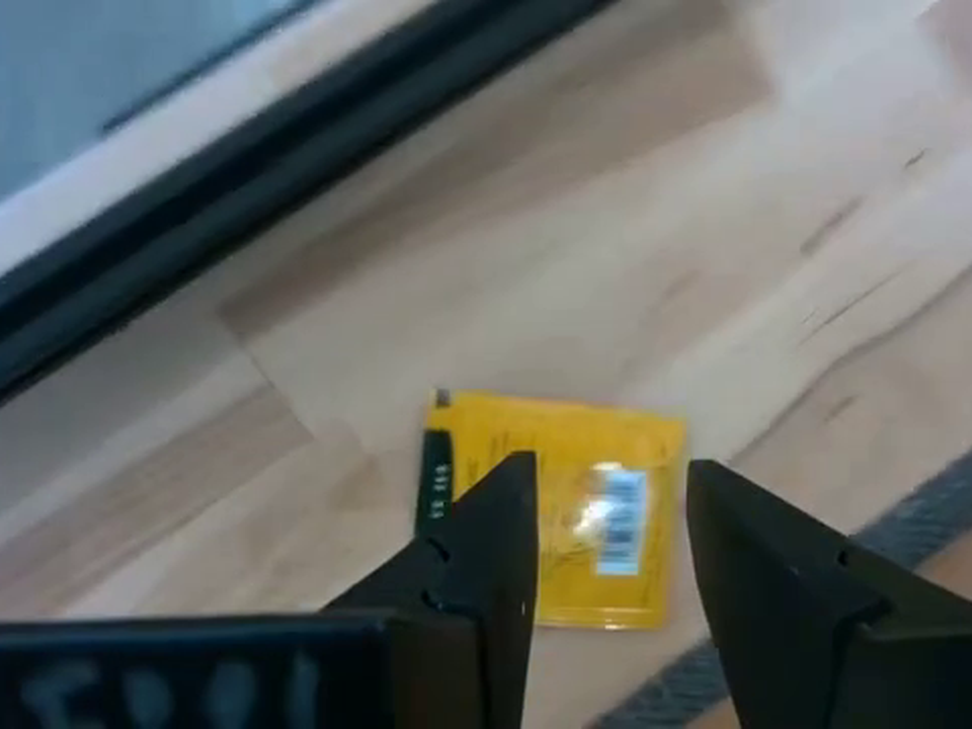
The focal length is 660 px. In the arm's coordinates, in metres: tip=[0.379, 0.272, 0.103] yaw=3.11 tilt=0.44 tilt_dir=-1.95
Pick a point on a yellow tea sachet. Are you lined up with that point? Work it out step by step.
Yellow tea sachet: at (608, 452)
Going straight down, the gripper lands at: (556, 454)
Gap right in the image ≈ 0.015 m
Gap up in the image ≈ -0.001 m
Image right, in the arm's axes = (cos(yaw), sin(yaw)) = (cos(3.11), sin(3.11)) = (-1.000, 0.032)
Image up, in the arm's axes = (-sin(yaw), cos(yaw)) = (-0.032, -1.000)
Move = gap right × image right + gap up × image up = 0.015 × (-1.000, 0.032) + (-0.001) × (-0.032, -1.000) = (-0.015, 0.001) m
Goal = tip + move = (0.379, 0.272) + (-0.015, 0.001) = (0.364, 0.273) m
Length of the move = √((-0.015)² + 0.001²) = 0.015 m
Lined up (within 0.02 m)? 0.015 < 0.02, so yes
